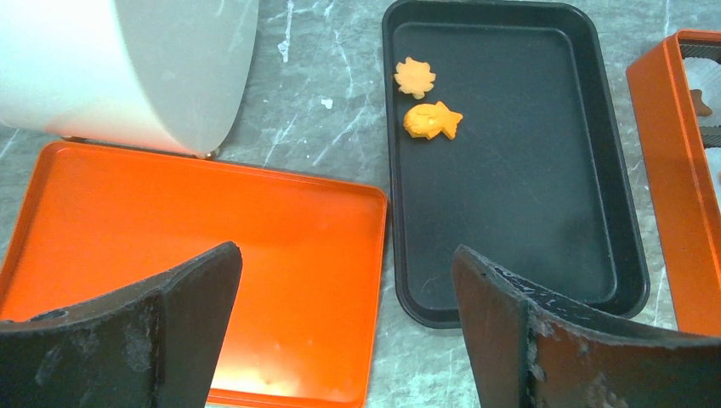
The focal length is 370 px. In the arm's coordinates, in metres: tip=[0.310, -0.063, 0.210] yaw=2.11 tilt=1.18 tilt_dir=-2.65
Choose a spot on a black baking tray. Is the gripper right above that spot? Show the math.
Black baking tray: at (514, 190)
Going straight down, the gripper lands at: (330, 286)
Gap right in the image ~ 0.185 m
Gap up in the image ~ 0.099 m
Image right, in the arm's axes = (cos(yaw), sin(yaw)) = (cos(2.11), sin(2.11)) = (-0.513, 0.858)
Image up, in the arm's axes = (-sin(yaw), cos(yaw)) = (-0.858, -0.513)
Move = gap right * image right + gap up * image up = 0.185 * (-0.513, 0.858) + 0.099 * (-0.858, -0.513) = (-0.180, 0.108) m
New position = tip + move = (0.310, -0.063) + (-0.180, 0.108) = (0.130, 0.045) m
Length of the move = sqrt((-0.180)**2 + 0.108**2) = 0.210 m
Lined up (within 0.02 m)? 0.210 >= 0.02, so no
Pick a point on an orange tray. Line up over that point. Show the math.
Orange tray: at (674, 156)
Going straight down, the gripper lands at: (330, 286)
Gap right in the image ~ 0.336 m
Gap up in the image ~ 0.127 m
Image right, in the arm's axes = (cos(yaw), sin(yaw)) = (cos(2.11), sin(2.11)) = (-0.513, 0.858)
Image up, in the arm's axes = (-sin(yaw), cos(yaw)) = (-0.858, -0.513)
Move = gap right * image right + gap up * image up = 0.336 * (-0.513, 0.858) + 0.127 * (-0.858, -0.513) = (-0.281, 0.223) m
New position = tip + move = (0.310, -0.063) + (-0.281, 0.223) = (0.029, 0.160) m
Length of the move = sqrt((-0.281)**2 + 0.223**2) = 0.359 m
Lined up before moving (within 0.02 m)? 0.359 >= 0.02, so no
